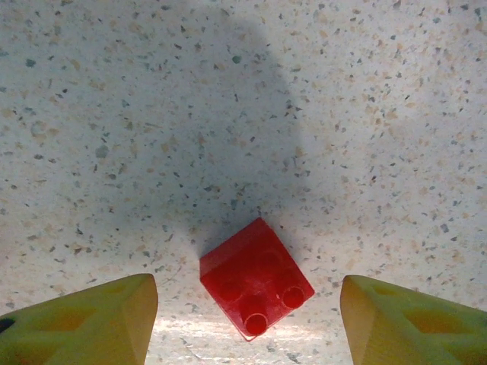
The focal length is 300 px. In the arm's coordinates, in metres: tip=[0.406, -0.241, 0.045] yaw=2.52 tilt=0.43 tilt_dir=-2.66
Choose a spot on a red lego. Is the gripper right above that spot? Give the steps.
Red lego: pixel (255, 284)
Spot straight below the gripper: (240, 274)
Gap right in the picture ≈ 0.007 m
Gap up in the picture ≈ -0.004 m
Picture right, in the arm's axes = (cos(yaw), sin(yaw)) = (cos(2.52), sin(2.52)) = (-0.813, 0.582)
Picture up, in the arm's axes = (-sin(yaw), cos(yaw)) = (-0.582, -0.813)
Move = gap right · picture right + gap up · picture up = 0.007 · (-0.813, 0.582) + (-0.004) · (-0.582, -0.813) = (-0.003, 0.007) m
Goal = tip + move = (0.406, -0.241) + (-0.003, 0.007) = (0.403, -0.234) m
Length of the move = √((-0.003)² + 0.007²) = 0.008 m
Lined up (within 0.02 m)? 0.008 < 0.02, so yes
